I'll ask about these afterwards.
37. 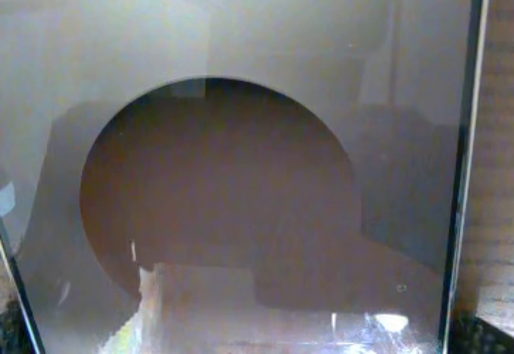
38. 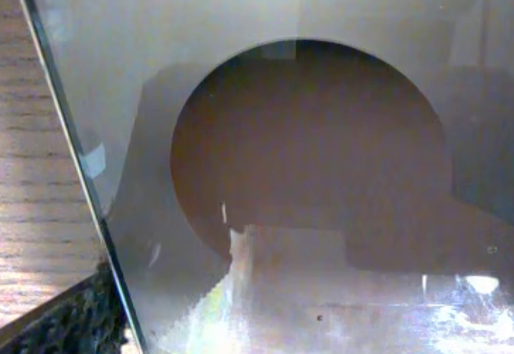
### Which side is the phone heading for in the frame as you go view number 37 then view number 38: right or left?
Right

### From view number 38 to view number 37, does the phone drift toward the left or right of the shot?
Left

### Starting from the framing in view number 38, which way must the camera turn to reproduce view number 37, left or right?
Right

